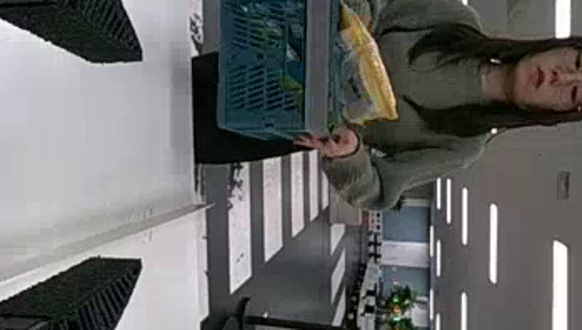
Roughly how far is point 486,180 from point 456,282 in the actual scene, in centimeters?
371 centimeters
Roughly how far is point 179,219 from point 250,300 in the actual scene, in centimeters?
261 centimeters
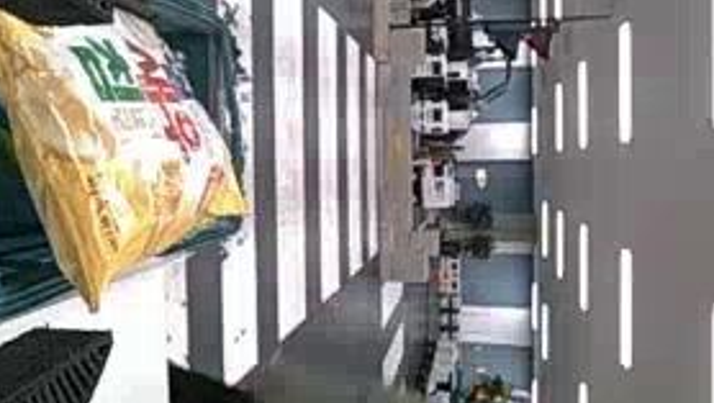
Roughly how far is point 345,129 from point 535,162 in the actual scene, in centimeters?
1031 centimeters
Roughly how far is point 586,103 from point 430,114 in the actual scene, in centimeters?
233 centimeters
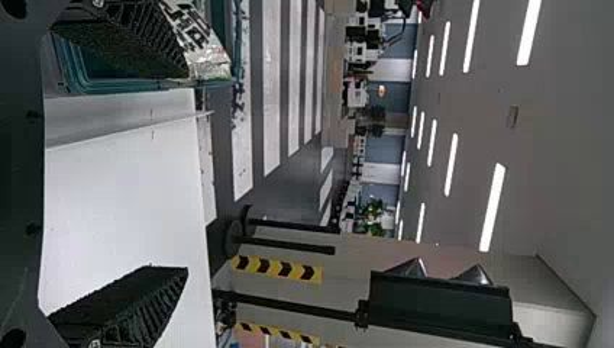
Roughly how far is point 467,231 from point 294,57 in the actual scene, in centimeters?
371 centimeters
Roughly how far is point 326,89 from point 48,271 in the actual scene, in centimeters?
666 centimeters
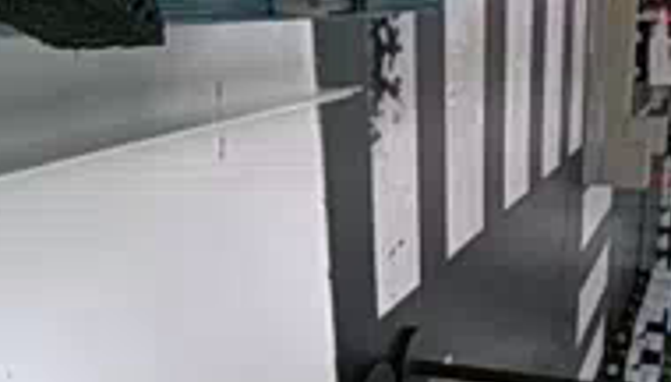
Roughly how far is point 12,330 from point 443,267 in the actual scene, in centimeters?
298 centimeters
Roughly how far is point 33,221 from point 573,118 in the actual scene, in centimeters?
589 centimeters
